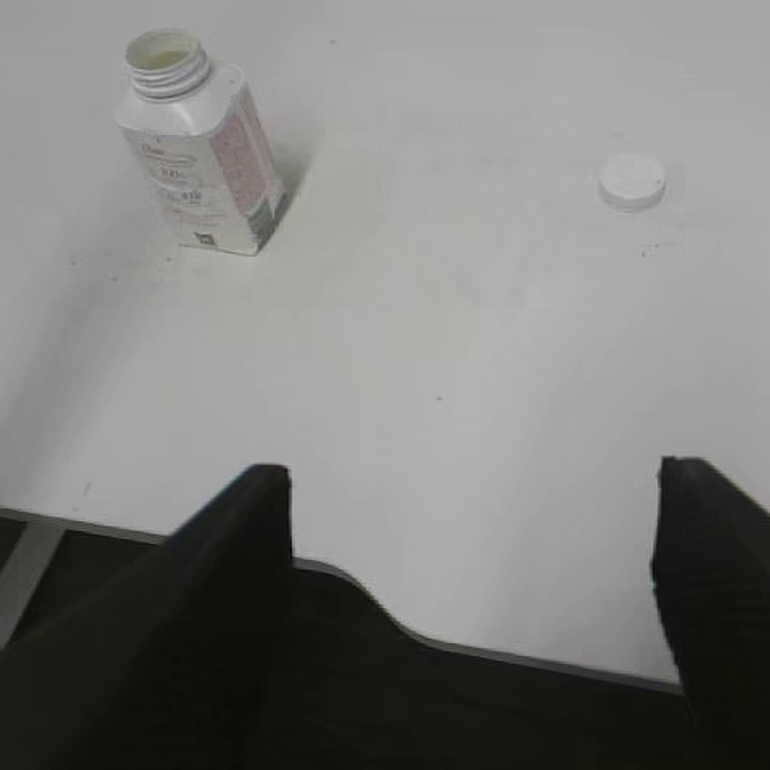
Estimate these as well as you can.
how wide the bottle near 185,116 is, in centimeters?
I'd put it at 6.5 cm.
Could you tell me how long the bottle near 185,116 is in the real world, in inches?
Best guess, 4.9 in.
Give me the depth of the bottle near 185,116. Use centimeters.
I'd estimate 39.2 cm.
